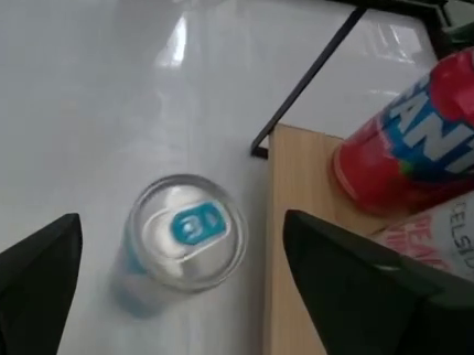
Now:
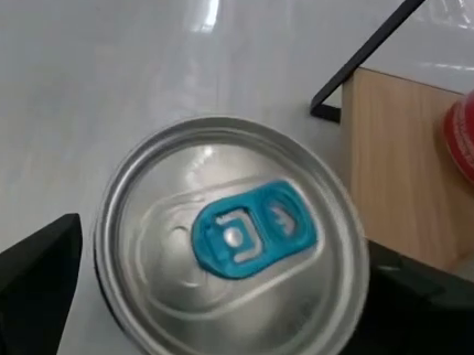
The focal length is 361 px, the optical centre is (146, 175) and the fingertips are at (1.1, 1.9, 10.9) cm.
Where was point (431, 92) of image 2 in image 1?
[326, 139]
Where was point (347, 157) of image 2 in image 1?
[271, 186]
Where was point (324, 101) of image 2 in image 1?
[259, 145]
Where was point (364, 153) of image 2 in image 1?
[281, 183]
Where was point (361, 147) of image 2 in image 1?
[279, 179]
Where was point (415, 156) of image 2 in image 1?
[313, 183]
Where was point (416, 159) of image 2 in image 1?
[314, 185]
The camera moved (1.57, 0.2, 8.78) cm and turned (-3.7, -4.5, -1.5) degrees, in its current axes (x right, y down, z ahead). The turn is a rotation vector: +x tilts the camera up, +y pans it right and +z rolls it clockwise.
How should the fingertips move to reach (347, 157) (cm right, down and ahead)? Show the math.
Match in image 1: (271, 186)
Lens distortion: small
With the camera's turn undone = (271, 186) rotated by (3.7, 4.5, 1.5) degrees = (304, 166)
Disparity in x = 304 - 347 = -43 px
Pixels from centre = 304 - 146 = 158 px
Depth = (focal length * move right - pixels from centre * move ahead) / disparity = (361 * 1.57 - 158 * 8.78) / (-43) = (566.77 - 1387.24) / (-43) = -820.47 / (-43) = 19.1 cm
Right of the camera = (x - centre x) * depth / focal length = (347 - 146) * 19.1 / 361 = 10.6 cm
Down from the camera = (y - centre y) * depth / focal length = (157 - 175) * 19.1 / 361 = -1.0 cm
From the fingertips = (right, down, depth) - fingertips = (10.6, -1.0, 19.1) - (1.1, 1.9, 10.9) = (9.5, -2.9, 8.2) cm
Between the fingers? no
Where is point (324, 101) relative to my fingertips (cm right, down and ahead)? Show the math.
Match in image 1: (259, 145)
Lens distortion: small
With the camera's turn undone = (259, 145) rotated by (3.7, 4.5, 1.5) degrees = (293, 124)
Disparity in x = 293 - 324 = -31 px
Pixels from centre = 293 - 146 = 147 px
Depth = (focal length * move right - pixels from centre * move ahead) / disparity = (361 * 1.57 - 147 * 8.78) / (-31) = (566.77 - 1290.66) / (-31) = -723.89 / (-31) = 23.4 cm
Right of the camera = (x - centre x) * depth / focal length = (324 - 146) * 23.4 / 361 = 11.5 cm
Down from the camera = (y - centre y) * depth / focal length = (101 - 175) * 23.4 / 361 = -4.8 cm
From the fingertips = (right, down, depth) - fingertips = (11.5, -4.8, 23.4) - (1.1, 1.9, 10.9) = (10.4, -6.7, 12.5) cm
Between the fingers? no
